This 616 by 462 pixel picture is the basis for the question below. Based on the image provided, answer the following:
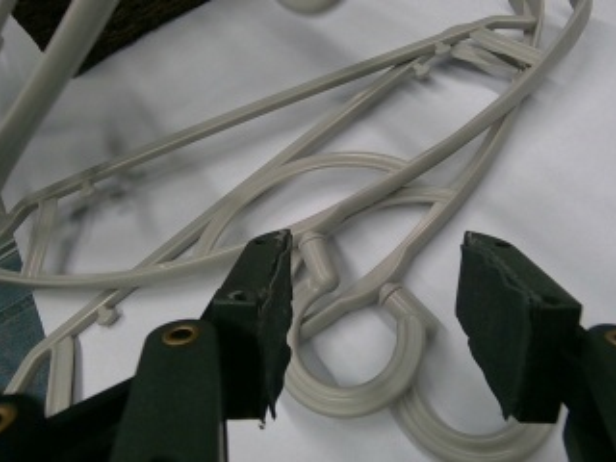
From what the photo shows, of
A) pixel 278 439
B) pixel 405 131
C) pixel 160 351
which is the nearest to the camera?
pixel 160 351

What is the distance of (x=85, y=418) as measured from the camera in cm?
6.5

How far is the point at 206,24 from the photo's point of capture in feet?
1.150

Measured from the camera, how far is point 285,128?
0.857 feet

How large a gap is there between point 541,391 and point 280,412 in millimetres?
124

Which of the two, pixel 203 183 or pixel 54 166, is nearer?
pixel 203 183

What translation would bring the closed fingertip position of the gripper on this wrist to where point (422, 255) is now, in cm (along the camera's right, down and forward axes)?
(3.8, 0.3, 8.2)

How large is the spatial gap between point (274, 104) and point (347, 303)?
144 millimetres

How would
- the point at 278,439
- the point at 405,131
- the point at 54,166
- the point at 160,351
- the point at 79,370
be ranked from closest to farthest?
the point at 160,351 < the point at 278,439 < the point at 79,370 < the point at 405,131 < the point at 54,166

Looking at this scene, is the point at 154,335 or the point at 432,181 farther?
the point at 432,181

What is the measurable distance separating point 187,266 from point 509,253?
0.169 meters

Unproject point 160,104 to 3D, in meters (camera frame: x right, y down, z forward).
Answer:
(-0.105, -0.091, 0.307)

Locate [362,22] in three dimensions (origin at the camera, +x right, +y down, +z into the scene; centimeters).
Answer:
(4.0, -15.1, 29.9)

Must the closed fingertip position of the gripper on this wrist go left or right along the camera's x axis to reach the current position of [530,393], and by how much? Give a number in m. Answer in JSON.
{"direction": "right", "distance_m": 0.024}

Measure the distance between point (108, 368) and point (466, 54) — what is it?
0.258 meters

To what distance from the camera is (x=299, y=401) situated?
6.78 inches

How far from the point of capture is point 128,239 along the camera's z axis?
9.71 inches

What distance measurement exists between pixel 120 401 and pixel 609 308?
0.176 meters

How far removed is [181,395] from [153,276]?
0.177 metres

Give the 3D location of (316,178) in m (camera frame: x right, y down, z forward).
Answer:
(0.005, -0.030, 0.234)

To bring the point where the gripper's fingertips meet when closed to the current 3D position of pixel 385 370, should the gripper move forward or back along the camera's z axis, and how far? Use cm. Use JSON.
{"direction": "forward", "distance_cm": 5.4}

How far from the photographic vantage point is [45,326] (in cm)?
22.8

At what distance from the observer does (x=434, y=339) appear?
17.2 centimetres

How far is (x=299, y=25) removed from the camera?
0.316 meters

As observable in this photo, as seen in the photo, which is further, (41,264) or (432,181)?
(41,264)

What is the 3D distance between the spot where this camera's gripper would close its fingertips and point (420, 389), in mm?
80

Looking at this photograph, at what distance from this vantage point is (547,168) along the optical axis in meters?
0.199
